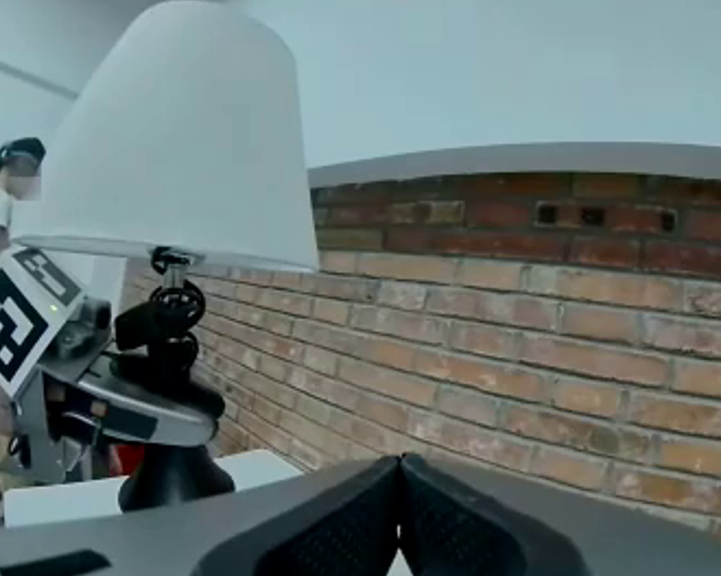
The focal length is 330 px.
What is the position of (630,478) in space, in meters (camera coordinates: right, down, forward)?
(0.392, 0.288, 0.352)

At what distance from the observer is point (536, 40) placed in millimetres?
394

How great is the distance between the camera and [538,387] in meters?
0.47

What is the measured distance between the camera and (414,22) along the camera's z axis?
54.2 centimetres

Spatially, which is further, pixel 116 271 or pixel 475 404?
pixel 116 271

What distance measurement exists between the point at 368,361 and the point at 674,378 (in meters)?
0.55

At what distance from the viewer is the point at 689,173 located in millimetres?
317

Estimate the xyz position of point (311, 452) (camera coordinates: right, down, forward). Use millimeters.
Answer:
(-122, 387, 735)

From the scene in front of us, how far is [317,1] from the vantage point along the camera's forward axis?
76.1 cm

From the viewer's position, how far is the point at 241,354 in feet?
3.14

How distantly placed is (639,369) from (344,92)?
730mm

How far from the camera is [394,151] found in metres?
0.53

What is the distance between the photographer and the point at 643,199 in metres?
0.40

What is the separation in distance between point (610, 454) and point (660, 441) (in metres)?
0.08

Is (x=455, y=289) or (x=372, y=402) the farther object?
(x=372, y=402)

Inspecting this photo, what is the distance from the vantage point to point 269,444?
0.83 meters

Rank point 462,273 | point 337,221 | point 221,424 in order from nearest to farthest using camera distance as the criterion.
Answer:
point 462,273 → point 337,221 → point 221,424

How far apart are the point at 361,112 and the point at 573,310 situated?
1.698 feet

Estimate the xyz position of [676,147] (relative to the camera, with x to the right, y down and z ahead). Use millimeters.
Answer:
(382, -179, 281)

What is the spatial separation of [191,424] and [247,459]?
2.174 feet

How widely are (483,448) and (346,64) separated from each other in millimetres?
805

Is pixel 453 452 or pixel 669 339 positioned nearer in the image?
pixel 669 339

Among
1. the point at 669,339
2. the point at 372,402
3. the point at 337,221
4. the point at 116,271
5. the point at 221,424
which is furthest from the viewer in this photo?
the point at 116,271
